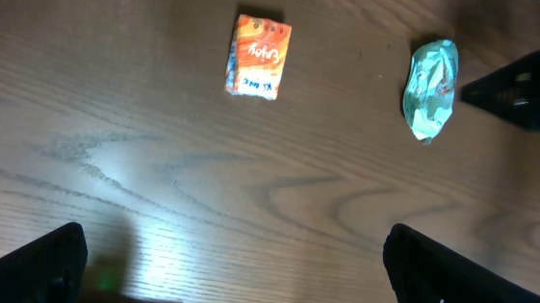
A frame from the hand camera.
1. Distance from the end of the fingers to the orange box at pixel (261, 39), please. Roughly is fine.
24 centimeters
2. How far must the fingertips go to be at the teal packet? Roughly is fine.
36 centimeters
